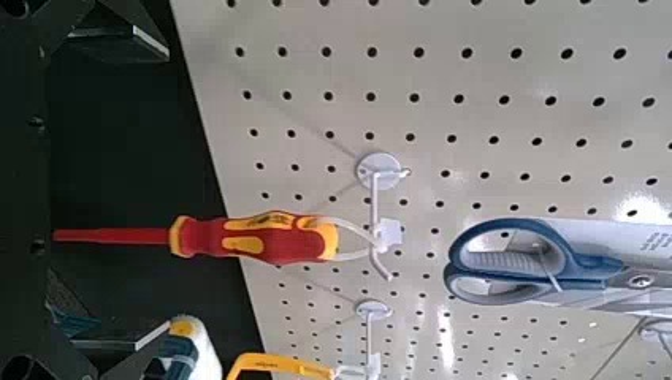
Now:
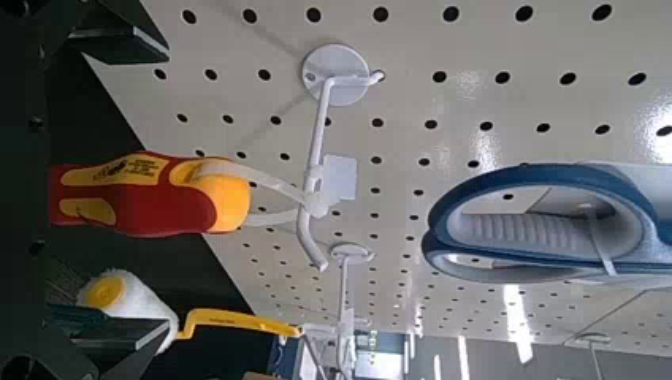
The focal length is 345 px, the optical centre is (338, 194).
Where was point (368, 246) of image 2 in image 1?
[388, 303]
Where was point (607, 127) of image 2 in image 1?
[555, 208]
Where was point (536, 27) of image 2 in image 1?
[501, 148]
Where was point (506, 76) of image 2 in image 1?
[487, 174]
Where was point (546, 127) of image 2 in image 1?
[515, 207]
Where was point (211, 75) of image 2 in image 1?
[295, 167]
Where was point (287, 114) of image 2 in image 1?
[342, 195]
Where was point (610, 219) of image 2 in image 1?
[549, 253]
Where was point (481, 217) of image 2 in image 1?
[479, 254]
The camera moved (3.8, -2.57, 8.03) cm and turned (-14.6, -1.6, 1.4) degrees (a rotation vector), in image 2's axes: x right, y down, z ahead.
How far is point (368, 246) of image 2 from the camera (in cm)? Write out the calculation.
Same point in image 1: (388, 303)
Lens distortion: small
With the camera's turn undone = (388, 303) rotated by (14.6, 1.6, -1.4) degrees = (397, 211)
Parallax in y = 211 - 246 = -35 px
Pixels from centre = 211 - 194 = 17 px
Depth = (focal length * move down - pixels from centre * move ahead) / parallax = (345 * (-2.57) - 17 * 8.03) / (-35) = (-886.65 - 136.51) / (-35) = -1023.16 / (-35) = 29.2 cm
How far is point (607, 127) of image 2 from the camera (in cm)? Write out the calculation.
Same point in image 1: (555, 208)
Lens distortion: small
With the camera's turn undone = (555, 208) rotated by (14.6, 1.6, -1.4) degrees = (574, 113)
Parallax in x = 574 - 607 = -33 px
Pixels from centre = 574 - 338 = 236 px
Depth = (focal length * move right - pixels from centre * move ahead) / parallax = (345 * 3.8 - 236 * 8.03) / (-33) = (1311 - 1895.08) / (-33) = -584.08 / (-33) = 17.7 cm
